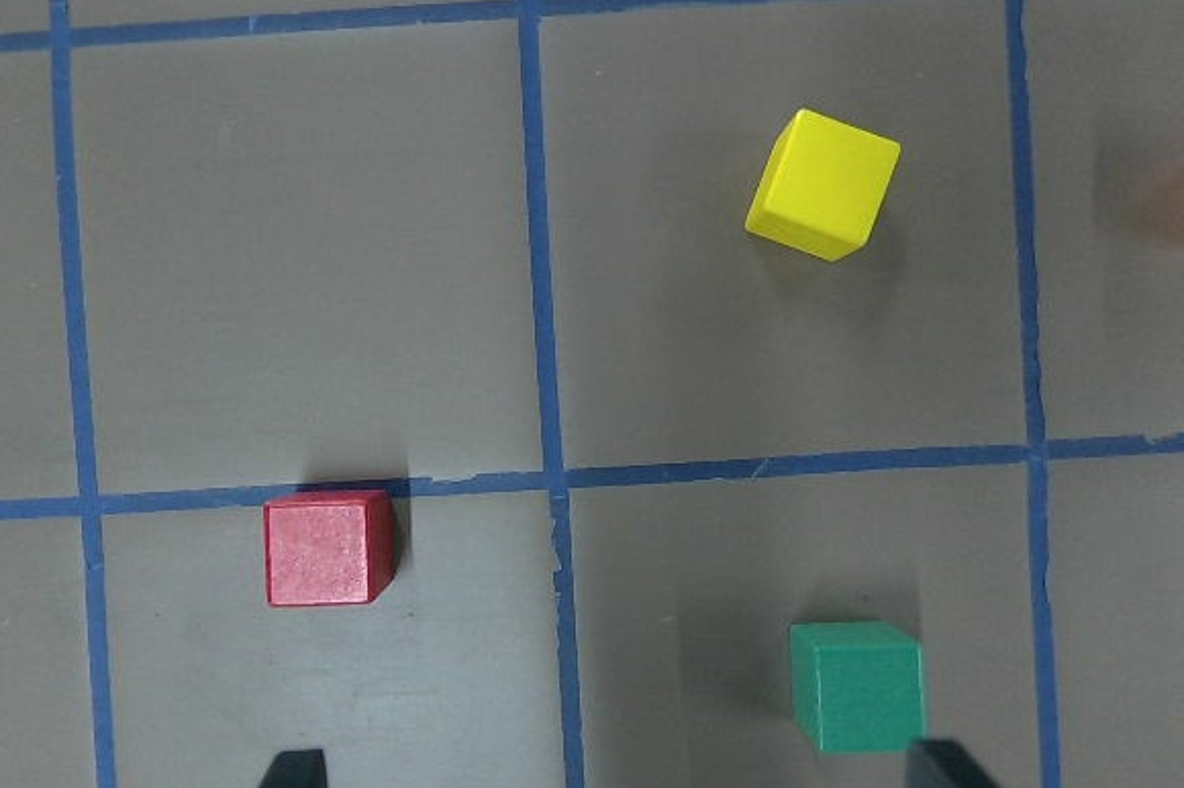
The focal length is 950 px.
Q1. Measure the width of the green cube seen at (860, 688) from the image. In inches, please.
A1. 2.4 inches

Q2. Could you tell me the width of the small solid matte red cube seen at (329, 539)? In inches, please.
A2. 2.5 inches

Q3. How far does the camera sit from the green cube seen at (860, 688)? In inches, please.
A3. 16.9 inches

